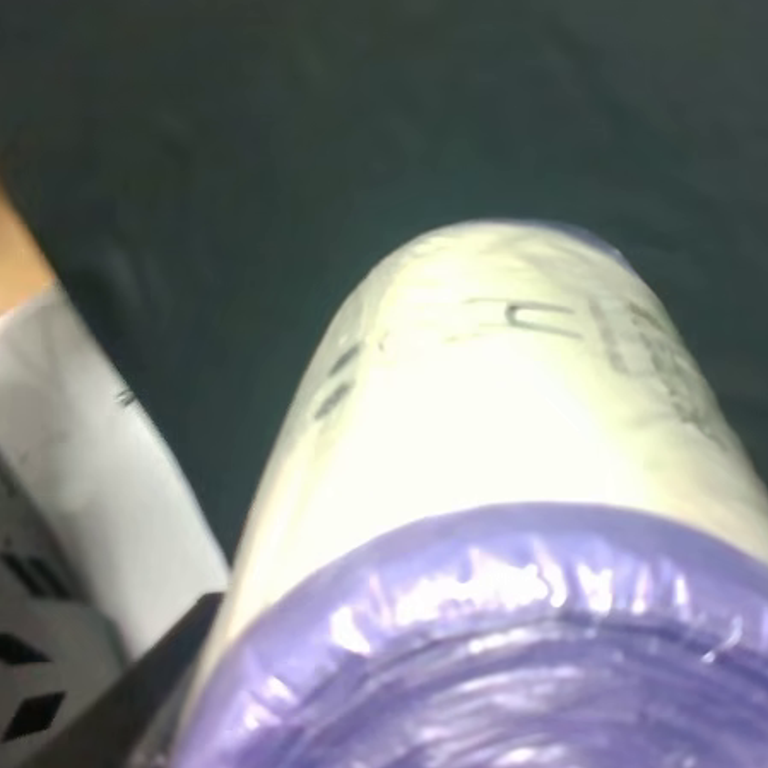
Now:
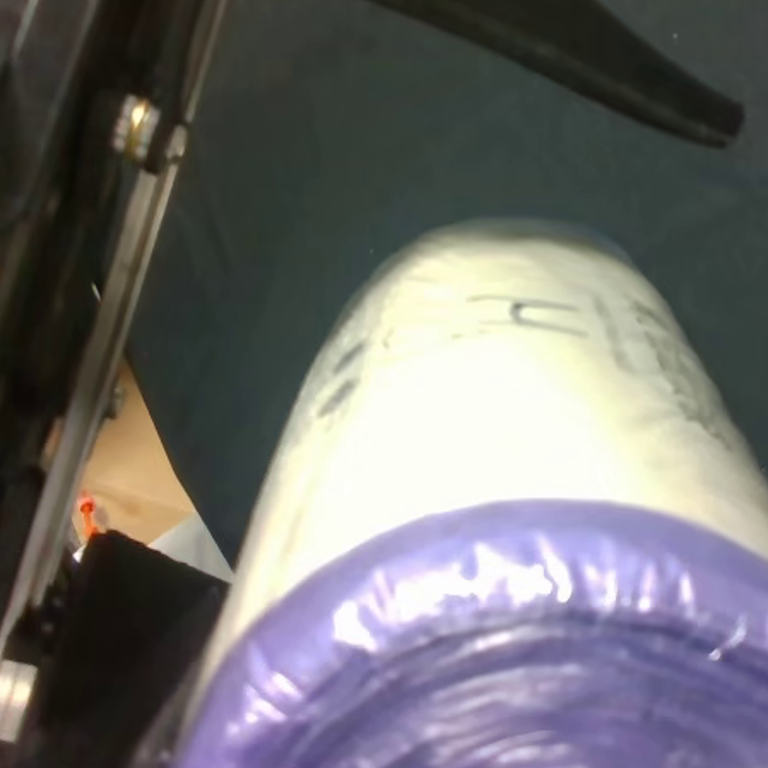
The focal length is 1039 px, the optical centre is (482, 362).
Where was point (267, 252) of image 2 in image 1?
out of view
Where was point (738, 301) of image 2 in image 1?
[635, 15]
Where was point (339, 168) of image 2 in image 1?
out of view
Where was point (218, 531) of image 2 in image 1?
[56, 262]
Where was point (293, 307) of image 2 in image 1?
[144, 11]
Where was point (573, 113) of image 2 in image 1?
out of view
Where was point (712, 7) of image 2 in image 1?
out of view
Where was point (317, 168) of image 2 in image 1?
out of view
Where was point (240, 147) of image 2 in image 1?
out of view
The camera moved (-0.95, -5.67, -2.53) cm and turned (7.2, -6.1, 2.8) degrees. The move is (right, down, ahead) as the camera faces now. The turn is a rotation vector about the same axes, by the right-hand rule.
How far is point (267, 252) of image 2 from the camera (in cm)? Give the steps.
In image 1: out of view, so can't triangulate
Depth by eye ≈ 49.4 cm
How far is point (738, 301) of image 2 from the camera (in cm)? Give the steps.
In image 1: (635, 15)
Lens distortion: small
Without the rotation = (635, 15) rotated by (-7.2, 6.1, -2.8) degrees = (729, 140)
Shift in y = 140 − 301 = -161 px
Pixels from centre = 140 − 362 = -222 px
Depth = (focal length × move down − pixels from centre × move ahead) / shift = (1039 × (-5.67) − (-222) × (-2.53)) / (-161) = (-5891.13 − 561.66) / (-161) = -6452.79 / (-161) = 40.1 cm
